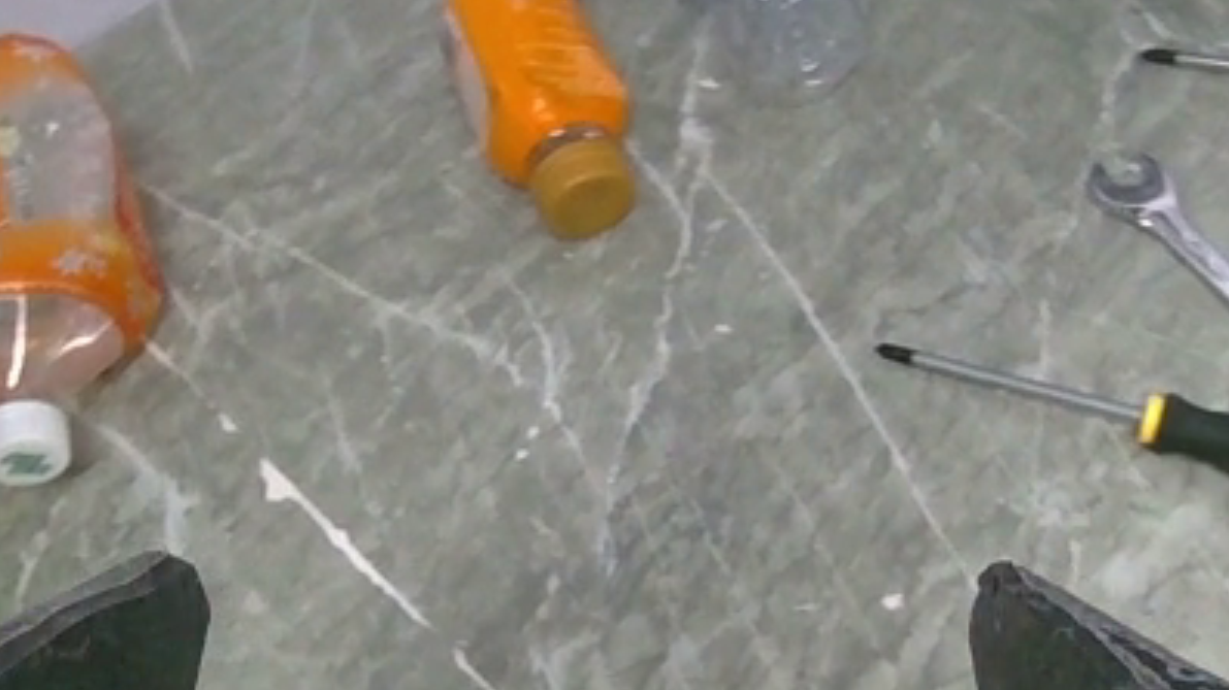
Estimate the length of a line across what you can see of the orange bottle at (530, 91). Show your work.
Physical size ≈ 6.1 cm
Edge pixels: (469, 112), (610, 65)
Size in pixels = sqrt((610 - 469)^2 + (112 - 65)^2) = 149 px
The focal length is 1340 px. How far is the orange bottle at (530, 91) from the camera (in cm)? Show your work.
Depth = focal length * physical size / size in pixels = 1340 * 6.1 / 149 = 54.9 cm
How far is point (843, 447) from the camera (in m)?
0.487
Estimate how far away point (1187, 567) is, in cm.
44.9
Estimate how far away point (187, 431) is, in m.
0.515
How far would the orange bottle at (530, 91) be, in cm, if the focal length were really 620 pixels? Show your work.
Depth = focal length * physical size / size in pixels = 620 * 6.1 / 149 = 25.4 cm
